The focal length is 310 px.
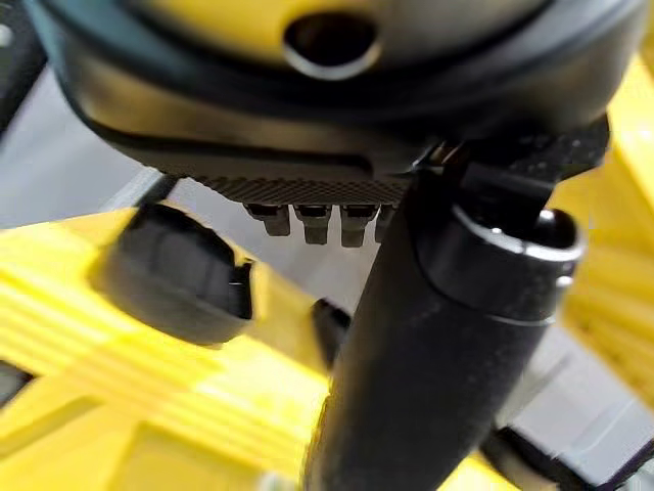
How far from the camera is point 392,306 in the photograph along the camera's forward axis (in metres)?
0.08

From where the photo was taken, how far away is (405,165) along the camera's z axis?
6.5 centimetres

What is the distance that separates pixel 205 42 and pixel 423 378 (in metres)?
0.08

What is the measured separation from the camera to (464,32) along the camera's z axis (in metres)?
0.05

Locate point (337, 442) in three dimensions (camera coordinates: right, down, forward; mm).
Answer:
(-1, 55, 93)

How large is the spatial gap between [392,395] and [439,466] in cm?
2.5

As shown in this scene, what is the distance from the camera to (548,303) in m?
0.07

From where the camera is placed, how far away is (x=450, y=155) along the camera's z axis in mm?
68

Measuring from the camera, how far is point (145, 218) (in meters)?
0.23

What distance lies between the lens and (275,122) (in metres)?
0.05

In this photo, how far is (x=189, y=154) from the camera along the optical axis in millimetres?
60

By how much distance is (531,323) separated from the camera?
0.07 m

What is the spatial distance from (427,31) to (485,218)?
0.120 feet

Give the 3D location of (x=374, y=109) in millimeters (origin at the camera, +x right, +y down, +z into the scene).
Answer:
(6, -26, 55)

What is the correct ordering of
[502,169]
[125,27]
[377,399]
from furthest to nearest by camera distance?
[377,399]
[502,169]
[125,27]

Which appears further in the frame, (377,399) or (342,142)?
(377,399)

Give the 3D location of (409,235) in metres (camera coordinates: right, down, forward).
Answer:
(0.016, -0.005, 0.072)

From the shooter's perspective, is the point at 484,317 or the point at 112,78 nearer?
the point at 112,78

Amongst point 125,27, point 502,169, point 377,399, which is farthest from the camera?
point 377,399

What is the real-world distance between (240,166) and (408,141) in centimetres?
3.4

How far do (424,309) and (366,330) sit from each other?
0.02 meters

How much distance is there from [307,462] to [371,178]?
3.62 inches
